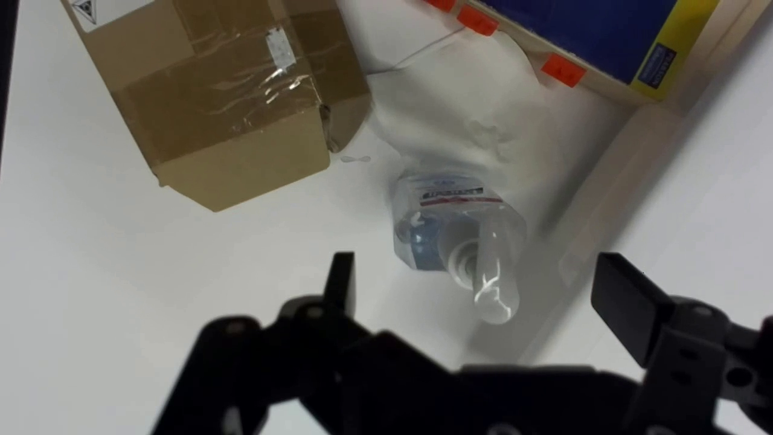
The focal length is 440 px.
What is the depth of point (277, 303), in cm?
36.2
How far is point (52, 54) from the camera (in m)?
0.302
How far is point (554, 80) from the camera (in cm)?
32.3
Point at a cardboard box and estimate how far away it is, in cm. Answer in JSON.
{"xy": [232, 73], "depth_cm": 25.8}
